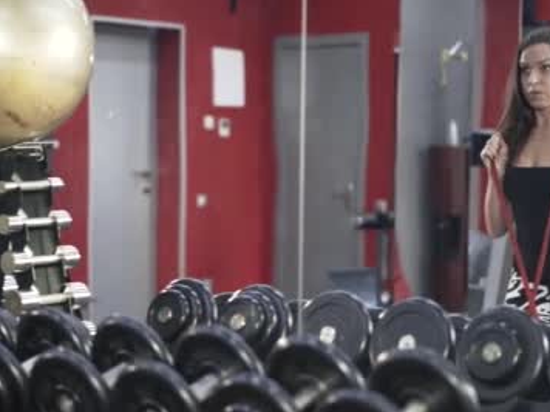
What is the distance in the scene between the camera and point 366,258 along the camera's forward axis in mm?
5465

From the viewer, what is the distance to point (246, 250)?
5.69 metres

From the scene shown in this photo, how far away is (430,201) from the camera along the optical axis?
3912 millimetres

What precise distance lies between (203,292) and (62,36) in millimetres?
604

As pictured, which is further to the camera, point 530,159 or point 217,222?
point 217,222

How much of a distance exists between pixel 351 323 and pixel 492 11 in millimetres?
2217

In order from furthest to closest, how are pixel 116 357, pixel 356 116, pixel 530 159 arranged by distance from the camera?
pixel 356 116
pixel 530 159
pixel 116 357

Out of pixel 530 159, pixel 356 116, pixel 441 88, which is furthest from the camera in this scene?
pixel 356 116

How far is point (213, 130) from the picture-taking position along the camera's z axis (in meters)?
5.45

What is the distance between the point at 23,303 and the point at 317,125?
10.4 feet

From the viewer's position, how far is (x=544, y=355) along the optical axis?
1889 millimetres

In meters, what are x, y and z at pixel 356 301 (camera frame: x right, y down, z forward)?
(0.15, 0.18, 2.19)

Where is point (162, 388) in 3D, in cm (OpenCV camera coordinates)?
(-15, 24, 156)

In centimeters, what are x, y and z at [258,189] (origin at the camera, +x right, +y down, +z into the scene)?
(-8, -8, 576)

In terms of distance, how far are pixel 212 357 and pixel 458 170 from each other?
7.25 ft

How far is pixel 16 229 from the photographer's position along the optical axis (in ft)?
8.54

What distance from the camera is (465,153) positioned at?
379cm

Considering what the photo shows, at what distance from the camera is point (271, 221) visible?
578 cm

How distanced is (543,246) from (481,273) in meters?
2.01

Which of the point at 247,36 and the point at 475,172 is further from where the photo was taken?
the point at 247,36

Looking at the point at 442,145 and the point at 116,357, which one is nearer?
the point at 116,357

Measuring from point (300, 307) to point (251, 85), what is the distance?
3392 mm

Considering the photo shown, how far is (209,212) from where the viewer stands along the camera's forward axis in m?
5.46
